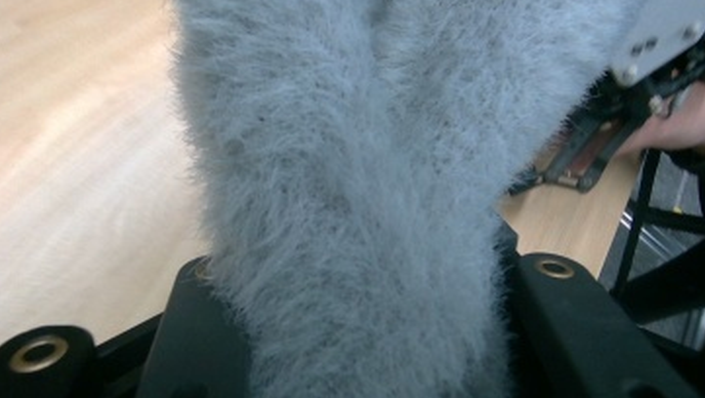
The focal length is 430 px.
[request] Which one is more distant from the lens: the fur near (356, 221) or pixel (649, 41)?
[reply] pixel (649, 41)
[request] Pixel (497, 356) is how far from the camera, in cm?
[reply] 6.8 cm
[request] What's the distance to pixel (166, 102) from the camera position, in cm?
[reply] 27.1 cm
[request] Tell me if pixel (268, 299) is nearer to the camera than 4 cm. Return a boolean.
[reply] false
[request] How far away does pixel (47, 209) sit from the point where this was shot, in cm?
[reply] 22.4 cm
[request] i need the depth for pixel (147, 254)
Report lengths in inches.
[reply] 9.2 in
